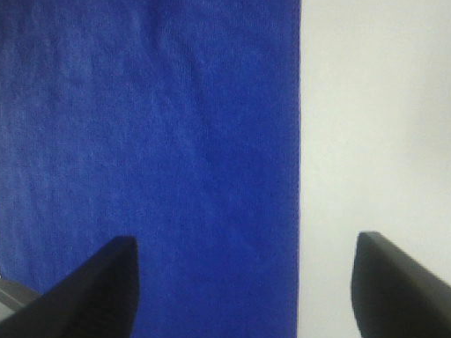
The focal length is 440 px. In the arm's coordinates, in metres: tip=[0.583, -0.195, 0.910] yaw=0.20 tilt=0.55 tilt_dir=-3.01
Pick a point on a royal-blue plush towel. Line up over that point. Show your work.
Royal-blue plush towel: pixel (135, 77)
Where the gripper would land: (385, 129)
Offset right in the image: about -0.180 m
Offset up in the image: about 0.014 m
Image right, in the arm's axes = (cos(yaw), sin(yaw)) = (cos(0.20), sin(0.20)) = (0.980, 0.199)
Image up, in the arm's axes = (-sin(yaw), cos(yaw)) = (-0.199, 0.980)
Move = offset right * image right + offset up * image up = -0.180 * (0.980, 0.199) + 0.014 * (-0.199, 0.980) = (-0.179, -0.022) m
Target = tip + move = (0.583, -0.195) + (-0.179, -0.022) = (0.404, -0.217) m
Length of the move = sqrt((-0.179)^2 + (-0.022)^2) = 0.180 m
Lined up before the move (within 0.02 m)? 0.180 >= 0.02, so no
